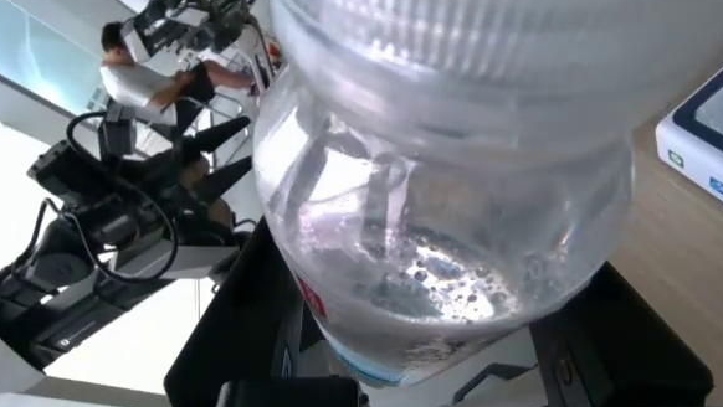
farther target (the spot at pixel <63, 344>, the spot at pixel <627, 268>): the spot at pixel <63, 344>
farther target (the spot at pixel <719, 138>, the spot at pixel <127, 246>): the spot at pixel <127, 246>
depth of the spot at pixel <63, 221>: 40.6 centimeters
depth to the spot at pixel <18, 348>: 44.0 centimeters
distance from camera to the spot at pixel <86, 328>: 45.4 centimeters
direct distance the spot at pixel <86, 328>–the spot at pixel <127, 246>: 11.6 centimeters
